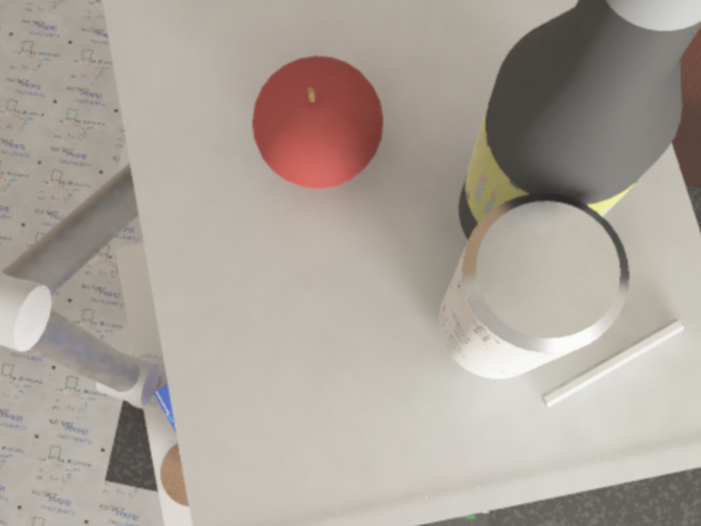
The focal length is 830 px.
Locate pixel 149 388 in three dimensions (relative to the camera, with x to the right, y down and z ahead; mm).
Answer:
(-243, 152, 986)

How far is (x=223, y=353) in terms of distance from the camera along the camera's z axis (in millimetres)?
402

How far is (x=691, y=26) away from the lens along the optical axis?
0.201 meters

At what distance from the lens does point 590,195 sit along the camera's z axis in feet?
0.919

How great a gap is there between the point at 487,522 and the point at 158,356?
469 millimetres

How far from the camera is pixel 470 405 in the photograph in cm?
39.2

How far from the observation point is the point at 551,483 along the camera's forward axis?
38.4 cm

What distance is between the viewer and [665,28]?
0.646 feet

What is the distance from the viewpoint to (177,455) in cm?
107.3

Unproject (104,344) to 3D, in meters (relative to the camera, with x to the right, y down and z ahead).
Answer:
(-0.255, 0.085, 0.843)

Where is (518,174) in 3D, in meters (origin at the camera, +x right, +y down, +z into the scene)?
(0.057, -0.030, 0.284)

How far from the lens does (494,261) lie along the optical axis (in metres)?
0.270

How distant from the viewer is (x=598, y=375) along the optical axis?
1.273 feet

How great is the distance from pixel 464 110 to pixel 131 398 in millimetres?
676
